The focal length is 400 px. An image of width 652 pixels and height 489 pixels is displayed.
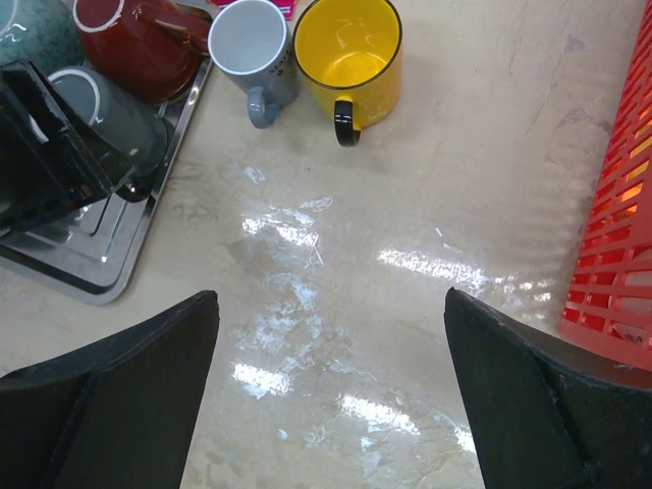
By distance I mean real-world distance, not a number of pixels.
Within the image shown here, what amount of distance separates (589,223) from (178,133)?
39.7cm

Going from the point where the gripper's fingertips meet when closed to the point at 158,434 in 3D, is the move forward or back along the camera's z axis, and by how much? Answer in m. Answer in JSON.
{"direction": "back", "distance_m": 0.051}

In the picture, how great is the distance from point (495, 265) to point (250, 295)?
232 millimetres

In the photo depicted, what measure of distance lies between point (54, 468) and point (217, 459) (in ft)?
1.19

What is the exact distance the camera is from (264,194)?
1.327 feet

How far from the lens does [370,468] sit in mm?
356

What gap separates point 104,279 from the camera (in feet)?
1.39

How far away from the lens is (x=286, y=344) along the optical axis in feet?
1.25

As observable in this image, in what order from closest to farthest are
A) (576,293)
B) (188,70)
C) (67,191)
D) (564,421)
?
(564,421)
(67,191)
(576,293)
(188,70)

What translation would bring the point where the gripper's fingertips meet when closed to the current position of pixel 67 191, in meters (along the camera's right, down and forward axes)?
(-0.183, -0.059, 0.125)

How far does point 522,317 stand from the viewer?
34.8cm

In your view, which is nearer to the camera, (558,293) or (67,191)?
(67,191)

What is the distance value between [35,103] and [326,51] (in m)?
0.24

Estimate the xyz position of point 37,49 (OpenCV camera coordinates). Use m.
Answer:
(-0.294, -0.199, 0.392)

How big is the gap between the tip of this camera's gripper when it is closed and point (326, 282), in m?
0.23

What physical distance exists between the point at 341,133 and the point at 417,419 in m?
0.26

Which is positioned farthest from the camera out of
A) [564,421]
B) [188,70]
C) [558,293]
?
[188,70]

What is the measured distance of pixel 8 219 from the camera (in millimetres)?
284

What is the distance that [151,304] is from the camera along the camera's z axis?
412 millimetres

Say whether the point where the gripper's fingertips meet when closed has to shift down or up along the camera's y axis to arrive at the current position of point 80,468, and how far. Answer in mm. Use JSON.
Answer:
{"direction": "down", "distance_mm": 21}

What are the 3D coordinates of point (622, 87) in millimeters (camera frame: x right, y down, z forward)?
(260, -147, 356)

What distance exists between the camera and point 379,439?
1.172 feet

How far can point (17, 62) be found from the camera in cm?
25.3

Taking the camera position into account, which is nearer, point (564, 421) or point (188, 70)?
point (564, 421)

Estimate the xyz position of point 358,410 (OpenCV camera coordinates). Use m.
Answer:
(0.022, 0.145, 0.364)

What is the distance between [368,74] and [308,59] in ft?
0.24

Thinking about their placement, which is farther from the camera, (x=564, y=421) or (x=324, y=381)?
(x=324, y=381)
